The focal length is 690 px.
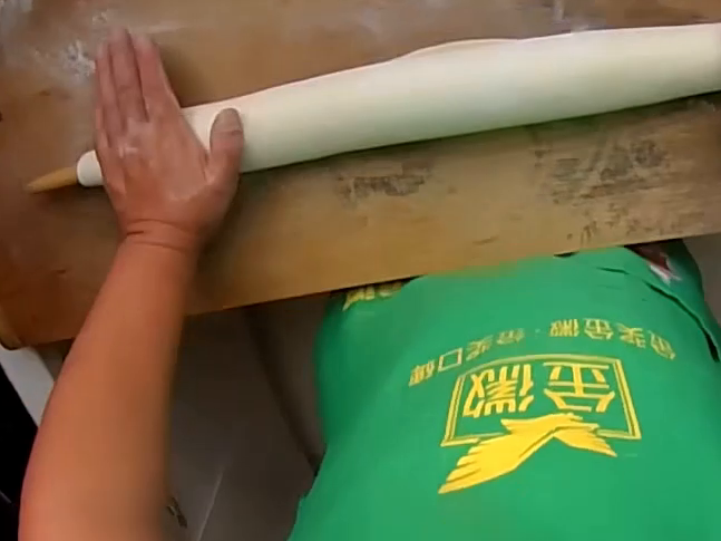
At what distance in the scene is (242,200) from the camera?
561mm

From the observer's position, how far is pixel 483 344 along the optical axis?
0.384m

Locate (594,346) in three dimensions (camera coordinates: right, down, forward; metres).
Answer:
(0.123, 0.040, 0.346)

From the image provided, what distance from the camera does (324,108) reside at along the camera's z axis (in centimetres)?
47.4

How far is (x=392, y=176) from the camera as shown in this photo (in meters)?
0.538

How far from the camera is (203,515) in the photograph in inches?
42.42

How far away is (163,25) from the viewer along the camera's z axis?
19.61 inches

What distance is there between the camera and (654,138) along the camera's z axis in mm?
488

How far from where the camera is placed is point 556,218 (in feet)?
1.743

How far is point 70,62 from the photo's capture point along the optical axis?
524mm
